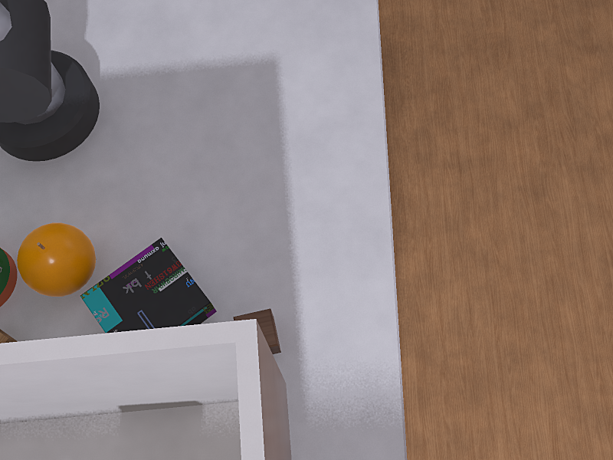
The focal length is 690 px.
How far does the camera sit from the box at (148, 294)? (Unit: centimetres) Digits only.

57.0

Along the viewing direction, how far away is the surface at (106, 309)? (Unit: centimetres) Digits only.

56.7

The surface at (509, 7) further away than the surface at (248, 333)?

yes

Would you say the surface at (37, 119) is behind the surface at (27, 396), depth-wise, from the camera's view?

yes

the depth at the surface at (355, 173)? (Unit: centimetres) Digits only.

63.7

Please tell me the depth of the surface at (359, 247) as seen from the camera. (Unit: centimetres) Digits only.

61.0

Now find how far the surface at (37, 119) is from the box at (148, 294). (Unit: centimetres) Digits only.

20.0

